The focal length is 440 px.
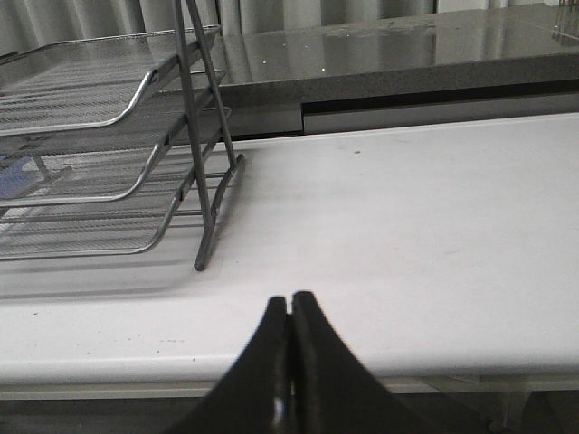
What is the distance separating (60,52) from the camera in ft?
2.149

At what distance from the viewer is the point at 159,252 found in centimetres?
48.0

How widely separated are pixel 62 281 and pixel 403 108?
53.8 cm

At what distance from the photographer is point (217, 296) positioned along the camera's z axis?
406 mm

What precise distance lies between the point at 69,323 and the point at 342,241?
0.265m

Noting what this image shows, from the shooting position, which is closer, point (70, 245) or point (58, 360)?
point (58, 360)

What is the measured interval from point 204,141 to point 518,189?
1.232ft

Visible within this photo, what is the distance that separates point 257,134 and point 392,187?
285mm

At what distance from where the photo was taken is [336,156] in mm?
652

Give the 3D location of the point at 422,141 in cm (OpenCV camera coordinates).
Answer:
(20.1, -9.7, 66.3)

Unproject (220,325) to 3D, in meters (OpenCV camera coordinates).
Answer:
(-0.055, 0.099, 0.373)

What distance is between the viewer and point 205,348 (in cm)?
35.3

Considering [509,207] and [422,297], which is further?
[509,207]

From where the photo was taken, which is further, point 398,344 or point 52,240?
point 52,240

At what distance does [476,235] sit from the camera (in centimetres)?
44.4

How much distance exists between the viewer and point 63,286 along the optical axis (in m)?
0.446

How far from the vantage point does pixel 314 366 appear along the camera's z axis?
0.258 feet
